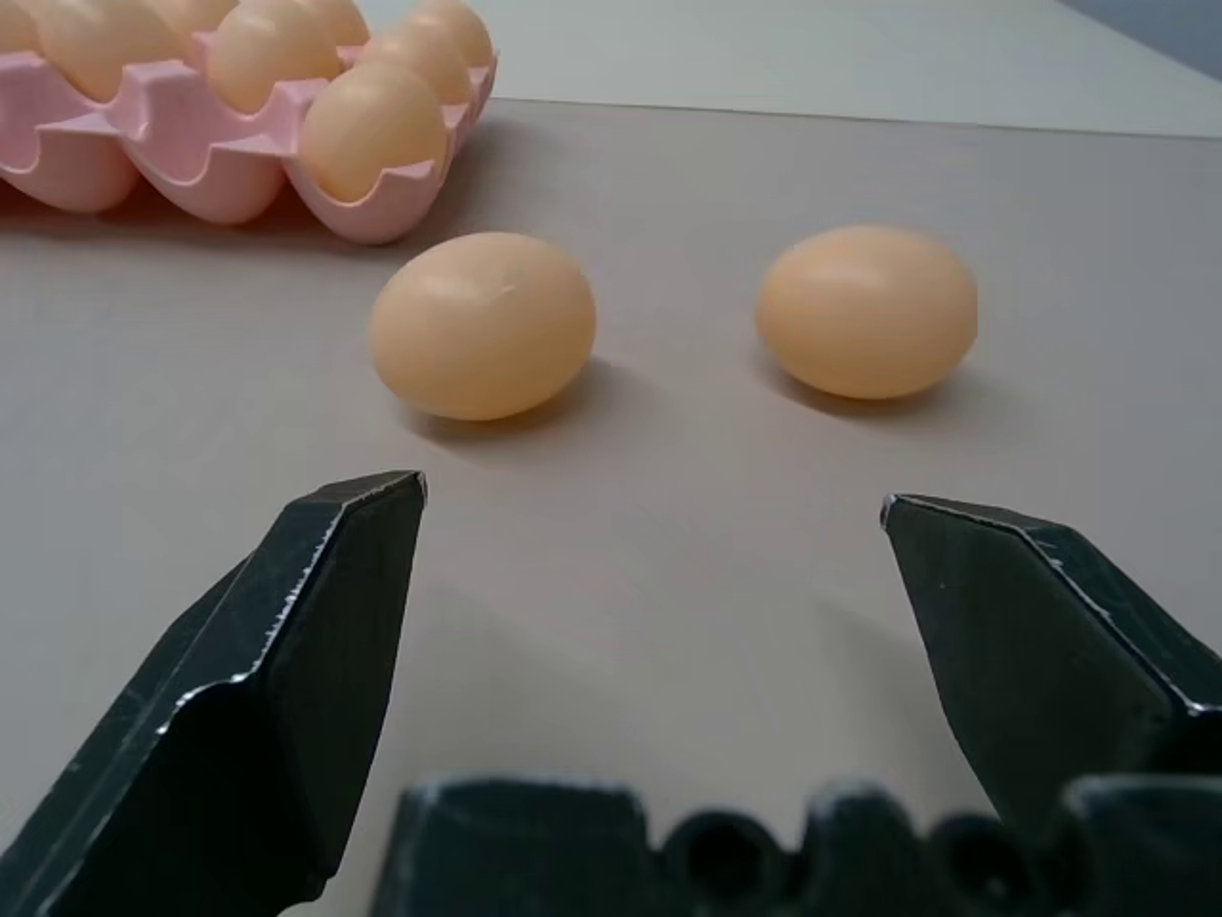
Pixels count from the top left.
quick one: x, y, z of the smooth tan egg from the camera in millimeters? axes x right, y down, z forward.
-24, -25, 151
